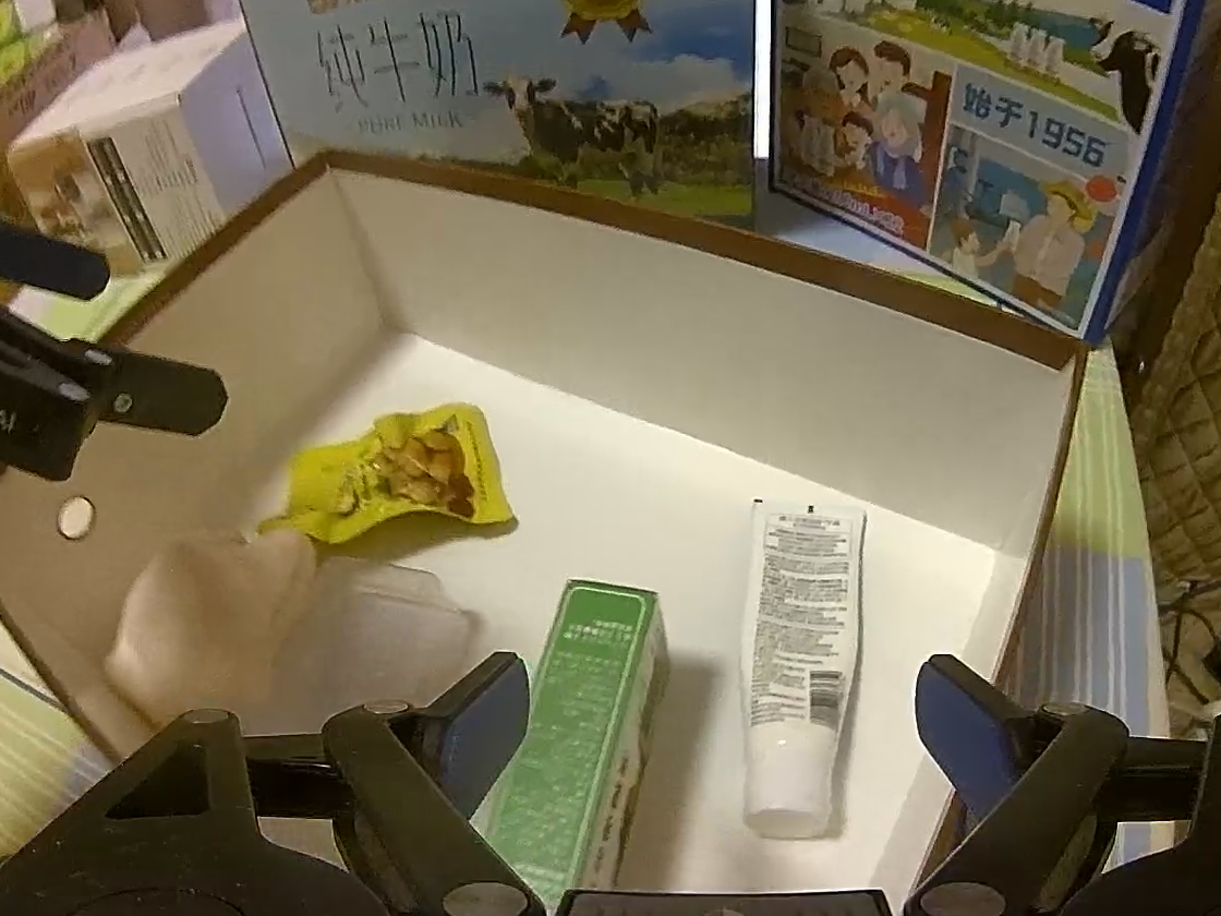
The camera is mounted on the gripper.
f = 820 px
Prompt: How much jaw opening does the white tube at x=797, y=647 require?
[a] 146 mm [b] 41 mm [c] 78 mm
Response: b

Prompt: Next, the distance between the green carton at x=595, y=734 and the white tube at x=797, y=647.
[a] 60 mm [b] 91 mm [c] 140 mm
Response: b

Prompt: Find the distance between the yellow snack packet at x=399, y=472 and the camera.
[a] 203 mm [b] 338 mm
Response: b

